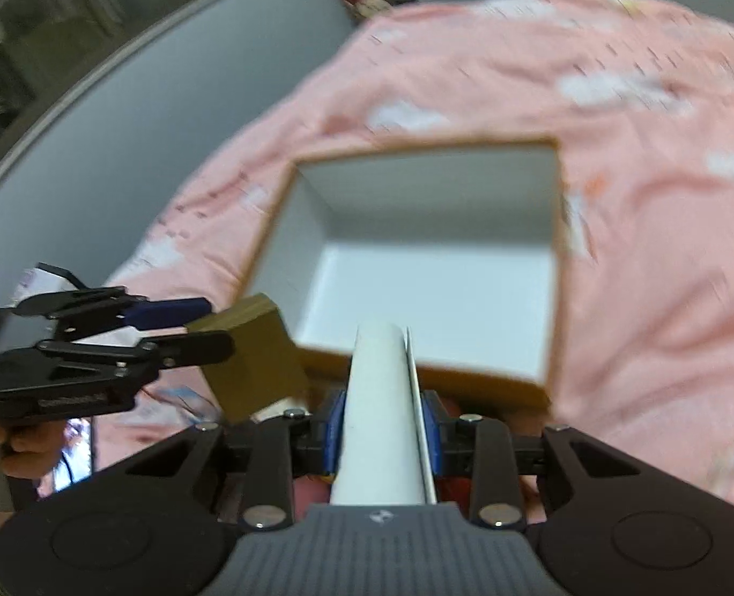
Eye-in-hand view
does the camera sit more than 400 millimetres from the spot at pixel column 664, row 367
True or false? False.
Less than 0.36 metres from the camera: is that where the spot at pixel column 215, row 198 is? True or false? False.
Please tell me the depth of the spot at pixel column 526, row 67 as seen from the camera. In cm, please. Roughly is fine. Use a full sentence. In this image, the depth of the spot at pixel column 526, row 67 is roughly 54 centimetres.
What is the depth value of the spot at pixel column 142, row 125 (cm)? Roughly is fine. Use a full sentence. Seen from the camera, the spot at pixel column 142, row 125 lies at a depth of 125 centimetres.
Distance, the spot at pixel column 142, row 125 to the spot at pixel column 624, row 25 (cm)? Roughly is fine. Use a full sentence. The 3D distance between the spot at pixel column 142, row 125 and the spot at pixel column 624, row 25 comes to 157 centimetres.
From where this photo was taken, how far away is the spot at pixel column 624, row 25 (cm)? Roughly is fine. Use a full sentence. Seen from the camera, the spot at pixel column 624, row 25 lies at a depth of 61 centimetres.
